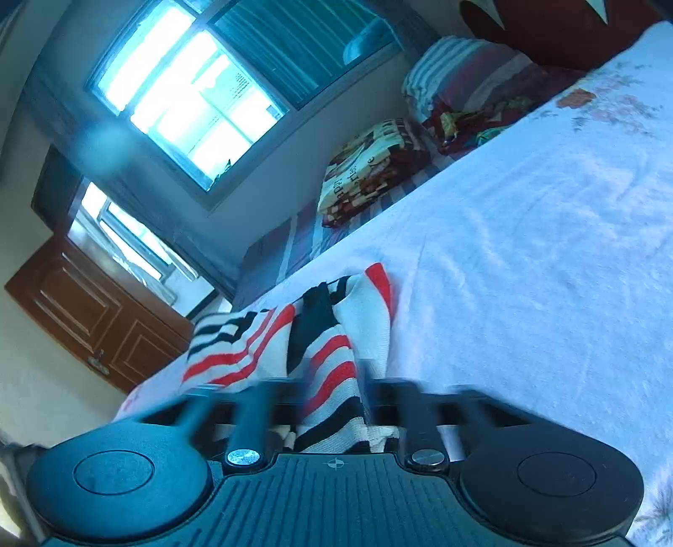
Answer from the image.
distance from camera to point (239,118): 1.71 metres
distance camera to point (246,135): 1.78 metres
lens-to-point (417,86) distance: 1.14 metres
